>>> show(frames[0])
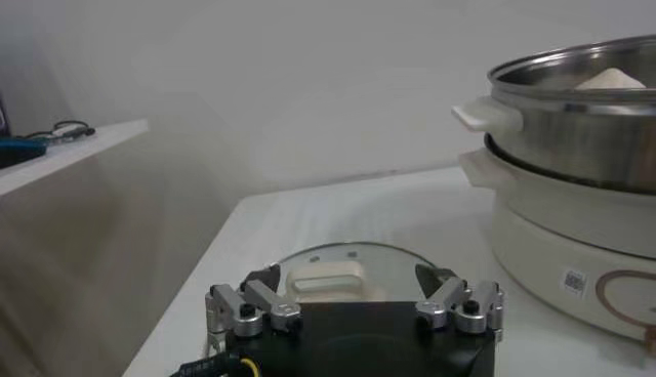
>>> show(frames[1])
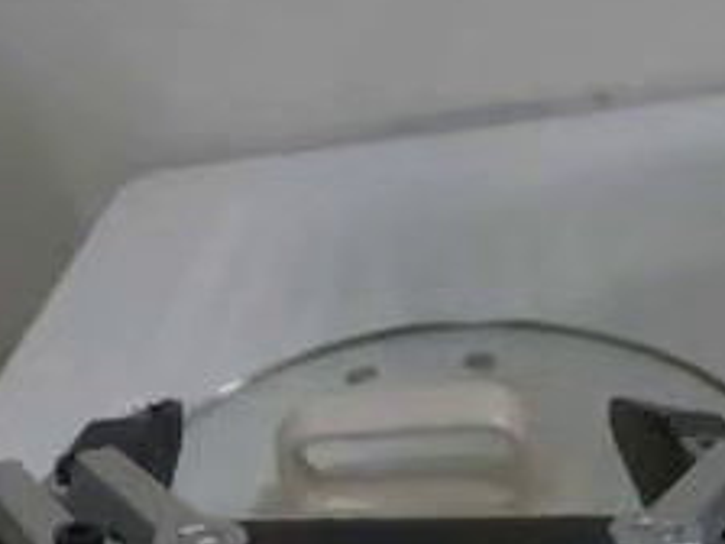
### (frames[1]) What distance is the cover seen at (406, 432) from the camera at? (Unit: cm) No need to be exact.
37 cm

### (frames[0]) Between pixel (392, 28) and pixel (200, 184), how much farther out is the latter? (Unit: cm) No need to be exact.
17 cm

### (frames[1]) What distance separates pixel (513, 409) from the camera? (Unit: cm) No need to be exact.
37 cm

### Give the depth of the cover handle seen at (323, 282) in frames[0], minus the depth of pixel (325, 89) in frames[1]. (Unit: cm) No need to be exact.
-38 cm

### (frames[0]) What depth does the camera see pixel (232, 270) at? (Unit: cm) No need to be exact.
52 cm

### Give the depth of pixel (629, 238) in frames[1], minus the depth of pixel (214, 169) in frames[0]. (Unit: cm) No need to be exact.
-21 cm

